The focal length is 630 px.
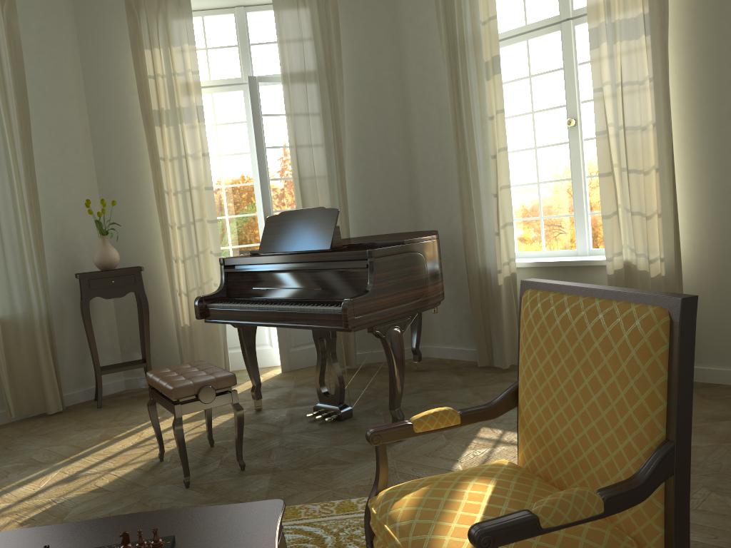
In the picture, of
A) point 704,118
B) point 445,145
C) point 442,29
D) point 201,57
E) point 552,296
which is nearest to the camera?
point 552,296

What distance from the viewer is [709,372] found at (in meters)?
4.25

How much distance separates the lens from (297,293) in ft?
13.2

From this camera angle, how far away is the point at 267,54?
592 cm

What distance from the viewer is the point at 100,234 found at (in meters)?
5.34

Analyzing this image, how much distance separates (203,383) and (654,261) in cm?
298

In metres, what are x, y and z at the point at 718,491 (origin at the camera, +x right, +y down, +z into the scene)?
(1.53, 0.95, 2.75)

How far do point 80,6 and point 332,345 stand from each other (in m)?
3.82

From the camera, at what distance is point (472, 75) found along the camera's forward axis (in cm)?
501

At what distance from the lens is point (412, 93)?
18.4 ft

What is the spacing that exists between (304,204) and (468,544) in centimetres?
428

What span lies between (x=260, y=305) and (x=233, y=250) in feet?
6.87

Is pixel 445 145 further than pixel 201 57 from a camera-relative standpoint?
No

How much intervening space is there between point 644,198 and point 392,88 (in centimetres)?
248

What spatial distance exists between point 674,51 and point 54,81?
484cm

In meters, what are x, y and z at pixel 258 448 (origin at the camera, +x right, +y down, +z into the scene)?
(-0.66, 1.07, 3.89)

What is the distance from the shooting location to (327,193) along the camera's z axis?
5.59 meters

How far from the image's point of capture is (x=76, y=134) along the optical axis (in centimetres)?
551

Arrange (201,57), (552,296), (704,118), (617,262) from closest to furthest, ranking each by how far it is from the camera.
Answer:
1. (552,296)
2. (704,118)
3. (617,262)
4. (201,57)

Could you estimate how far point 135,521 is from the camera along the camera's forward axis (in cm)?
191

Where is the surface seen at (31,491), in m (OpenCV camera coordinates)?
(-1.88, 1.22, 3.57)

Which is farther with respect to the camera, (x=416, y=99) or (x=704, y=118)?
(x=416, y=99)
